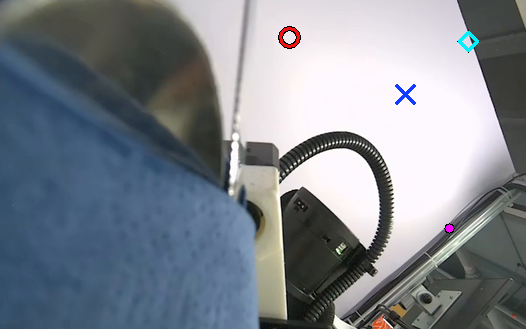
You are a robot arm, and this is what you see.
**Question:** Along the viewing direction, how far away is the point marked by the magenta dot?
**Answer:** As far as I can tell, the point marked by the magenta dot is 78 cm from the camera.

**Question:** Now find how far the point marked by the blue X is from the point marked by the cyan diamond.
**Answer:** Taking depth into account, the point marked by the cyan diamond and the point marked by the blue X are 16 cm apart.

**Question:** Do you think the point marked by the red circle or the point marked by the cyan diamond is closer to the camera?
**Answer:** When the point marked by the red circle and the point marked by the cyan diamond are compared by distance to the camera, the closer is the point marked by the red circle.

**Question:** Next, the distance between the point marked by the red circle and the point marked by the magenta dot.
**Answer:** Taking depth into account, the point marked by the red circle and the point marked by the magenta dot are 56 cm apart.

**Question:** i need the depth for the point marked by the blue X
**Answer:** The range from the camera to the point marked by the blue X is 68 cm.

